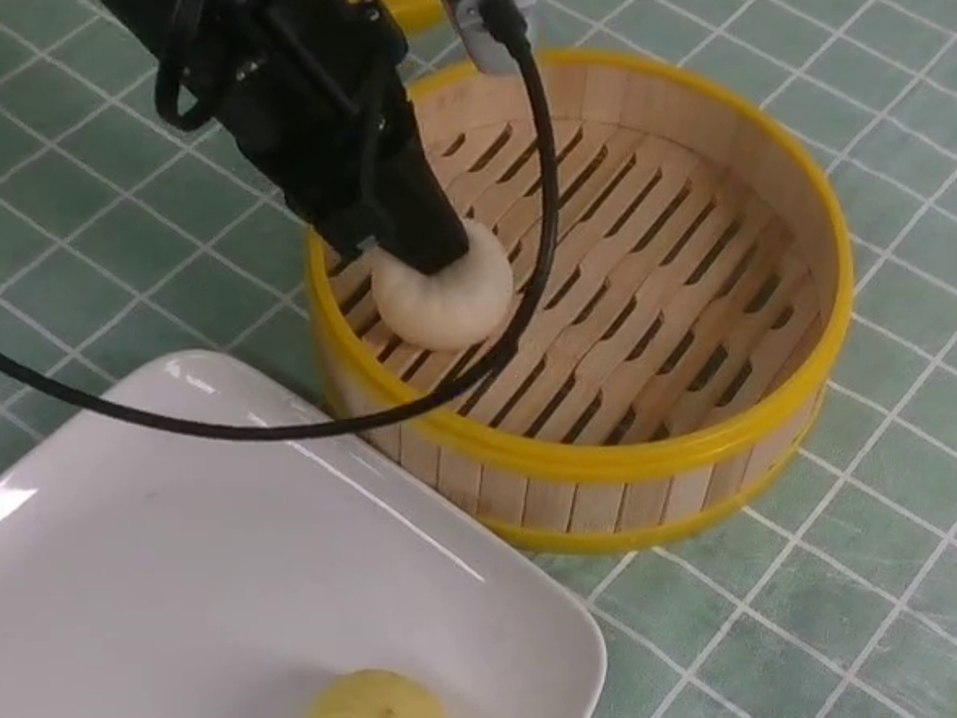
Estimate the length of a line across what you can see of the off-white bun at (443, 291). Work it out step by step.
Actual size ≈ 5.6 cm
Opposite edges: (380, 315), (511, 267)
Size in the image = √((511 − 380)² + (315 − 267)²) = 140 px
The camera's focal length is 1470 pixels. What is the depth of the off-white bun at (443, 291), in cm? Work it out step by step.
Depth = focal length × actual size ÷ size in the image = 1470 × 5.6 ÷ 140 = 58.8 cm
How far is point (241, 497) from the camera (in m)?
0.594
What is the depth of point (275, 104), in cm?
48.6
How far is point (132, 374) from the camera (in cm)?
60.1
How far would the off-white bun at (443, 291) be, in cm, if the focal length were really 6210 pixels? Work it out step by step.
Depth = focal length × actual size ÷ size in the image = 6210 × 5.6 ÷ 140 = 248.4 cm
